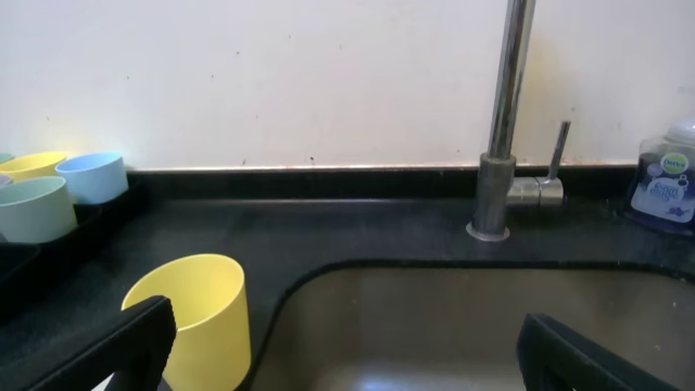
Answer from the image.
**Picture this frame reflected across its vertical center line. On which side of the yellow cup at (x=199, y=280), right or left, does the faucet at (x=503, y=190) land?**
left

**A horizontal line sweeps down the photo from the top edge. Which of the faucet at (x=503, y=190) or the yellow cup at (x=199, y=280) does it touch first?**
the faucet

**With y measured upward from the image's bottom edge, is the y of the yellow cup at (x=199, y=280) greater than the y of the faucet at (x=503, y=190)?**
no

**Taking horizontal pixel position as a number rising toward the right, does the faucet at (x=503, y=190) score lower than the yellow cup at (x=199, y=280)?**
no

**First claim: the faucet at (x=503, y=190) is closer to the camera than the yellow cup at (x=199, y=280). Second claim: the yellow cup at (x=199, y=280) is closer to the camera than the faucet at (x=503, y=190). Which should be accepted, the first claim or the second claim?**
the second claim

